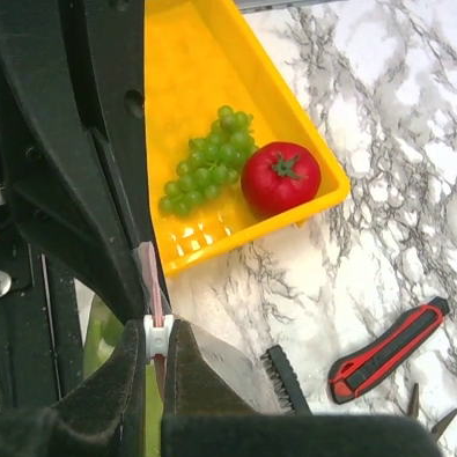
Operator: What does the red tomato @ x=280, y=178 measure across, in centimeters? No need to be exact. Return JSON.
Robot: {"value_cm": 8}
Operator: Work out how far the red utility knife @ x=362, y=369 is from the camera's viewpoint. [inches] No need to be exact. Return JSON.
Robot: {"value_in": 17}
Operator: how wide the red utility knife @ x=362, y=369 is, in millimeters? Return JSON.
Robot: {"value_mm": 32}
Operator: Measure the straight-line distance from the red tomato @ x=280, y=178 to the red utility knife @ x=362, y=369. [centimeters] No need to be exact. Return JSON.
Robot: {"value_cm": 20}
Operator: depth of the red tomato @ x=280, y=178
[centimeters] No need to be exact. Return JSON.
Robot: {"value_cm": 45}
